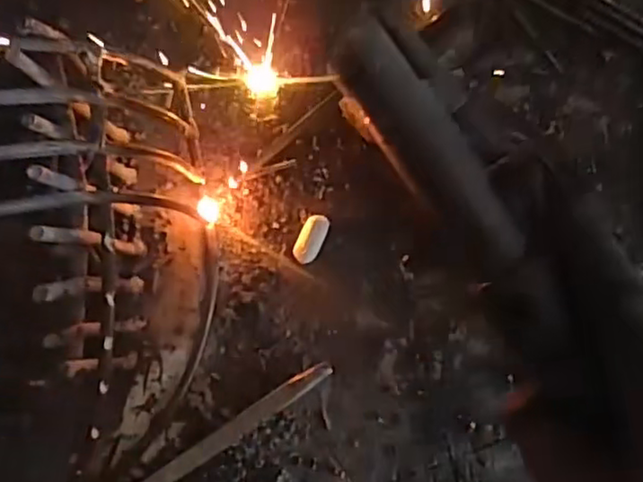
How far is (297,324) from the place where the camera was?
1.064 feet

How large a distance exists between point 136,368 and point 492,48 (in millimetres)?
239

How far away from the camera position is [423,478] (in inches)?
12.48

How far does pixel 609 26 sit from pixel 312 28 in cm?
15.0

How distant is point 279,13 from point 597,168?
0.18 m

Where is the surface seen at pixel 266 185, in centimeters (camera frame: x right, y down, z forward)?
(-2.8, -2.8, 33.1)

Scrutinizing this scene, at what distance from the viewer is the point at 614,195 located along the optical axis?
13.21 inches

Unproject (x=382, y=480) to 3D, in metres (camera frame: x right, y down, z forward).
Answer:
(0.029, 0.115, 0.316)

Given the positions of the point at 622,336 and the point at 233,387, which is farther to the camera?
the point at 233,387

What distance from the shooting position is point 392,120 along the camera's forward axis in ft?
0.77

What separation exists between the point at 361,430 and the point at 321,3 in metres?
0.22

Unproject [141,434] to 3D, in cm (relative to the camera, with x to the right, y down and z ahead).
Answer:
(-8.6, 9.3, 31.6)

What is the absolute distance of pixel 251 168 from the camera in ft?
1.08

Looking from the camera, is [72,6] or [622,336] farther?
[72,6]

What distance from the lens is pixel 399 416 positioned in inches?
12.60

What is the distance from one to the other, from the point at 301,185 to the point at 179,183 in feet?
0.20

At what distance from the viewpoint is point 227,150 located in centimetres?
33.1

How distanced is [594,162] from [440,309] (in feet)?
0.36

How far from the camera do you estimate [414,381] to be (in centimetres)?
32.2

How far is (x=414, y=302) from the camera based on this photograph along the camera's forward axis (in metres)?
0.33
